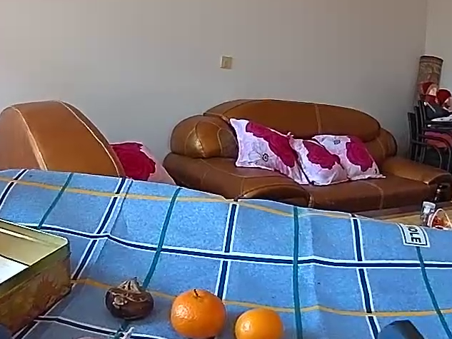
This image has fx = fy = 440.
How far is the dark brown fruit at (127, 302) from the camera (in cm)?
39.1
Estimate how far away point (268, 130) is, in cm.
268.6
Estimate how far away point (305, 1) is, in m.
3.218
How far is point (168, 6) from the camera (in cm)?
272.9
